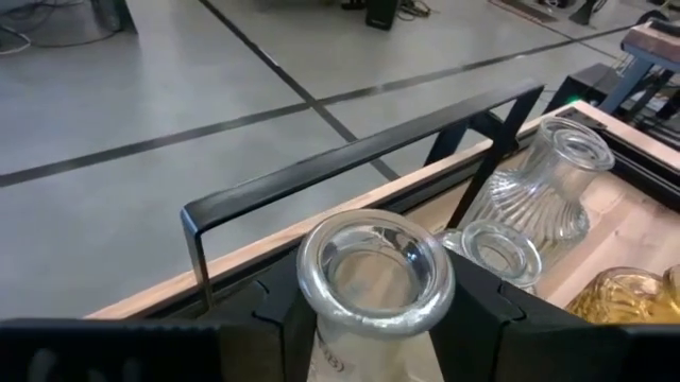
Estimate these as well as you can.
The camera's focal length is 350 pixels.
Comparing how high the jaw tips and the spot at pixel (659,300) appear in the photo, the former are higher.
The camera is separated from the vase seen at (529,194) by 18 cm.
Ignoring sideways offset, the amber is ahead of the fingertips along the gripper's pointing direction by 4 cm.
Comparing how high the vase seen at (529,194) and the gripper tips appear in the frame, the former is higher.
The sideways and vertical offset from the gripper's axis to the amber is 12 cm to the right and 4 cm down.
